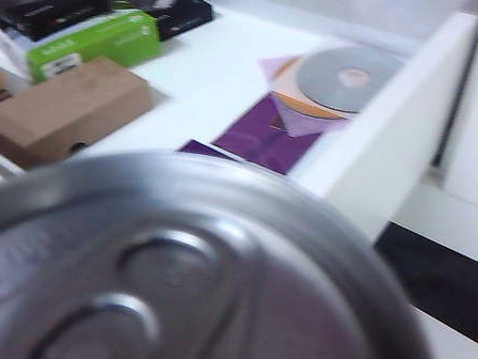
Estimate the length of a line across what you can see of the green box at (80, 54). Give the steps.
Real size ≈ 14.7 cm
Opposite edges: (31, 74), (156, 25)
Size in pixels = sqrt((156 - 31)^2 + (74 - 25)^2) = 134 px
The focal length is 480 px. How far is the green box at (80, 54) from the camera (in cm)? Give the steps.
Distance from the camera = focal length * real size / size in pixels = 480 * 14.7 / 134 = 52.7 cm
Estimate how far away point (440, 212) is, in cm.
49.3
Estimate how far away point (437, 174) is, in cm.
47.0
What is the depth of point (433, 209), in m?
0.498
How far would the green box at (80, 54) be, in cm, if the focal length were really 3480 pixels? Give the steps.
Distance from the camera = focal length * real size / size in pixels = 3480 * 14.7 / 134 = 381.8 cm
